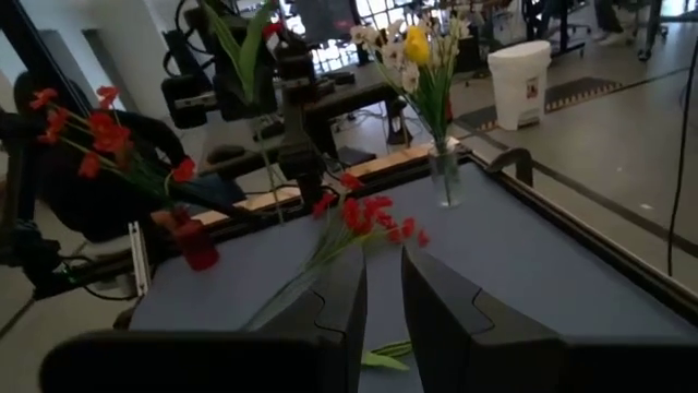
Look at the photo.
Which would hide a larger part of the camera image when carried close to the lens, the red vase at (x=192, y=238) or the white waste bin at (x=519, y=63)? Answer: the white waste bin
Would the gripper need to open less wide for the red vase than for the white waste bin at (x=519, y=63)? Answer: yes
